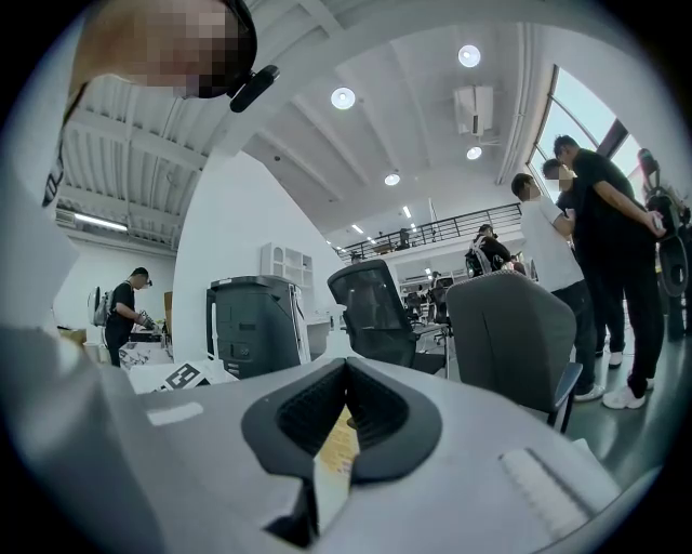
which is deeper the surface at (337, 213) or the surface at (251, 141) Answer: surface at (337, 213)
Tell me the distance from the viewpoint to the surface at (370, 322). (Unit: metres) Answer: 0.83
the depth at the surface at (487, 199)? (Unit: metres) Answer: 4.74
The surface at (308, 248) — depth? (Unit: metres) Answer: 3.47
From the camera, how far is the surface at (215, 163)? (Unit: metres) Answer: 1.12
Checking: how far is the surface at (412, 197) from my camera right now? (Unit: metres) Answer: 6.38
